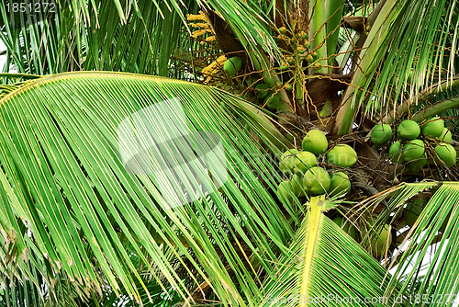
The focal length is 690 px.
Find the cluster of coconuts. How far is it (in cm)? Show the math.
Pixel: (415, 144)
Endpoints: (371, 137), (453, 148)
Size in pixels = √((453 - 371)² + (148 - 137)²) = 83 px
True size ≈ 59.3 cm
Depth = focal length × true size / size in pixels = 690 × 59.3 / 83 = 493.0 cm
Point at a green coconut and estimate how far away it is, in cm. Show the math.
Pixel: (382, 242)
Endpoints: (376, 256), (388, 225)
Size in pixels = √((388 - 376)² + (256 - 225)²) = 33 px
True size ≈ 23.5 cm
Depth = focal length × true size / size in pixels = 690 × 23.5 / 33 = 491.4 cm
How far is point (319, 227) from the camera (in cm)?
445.3
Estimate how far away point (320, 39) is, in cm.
522.9
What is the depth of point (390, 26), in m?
4.89
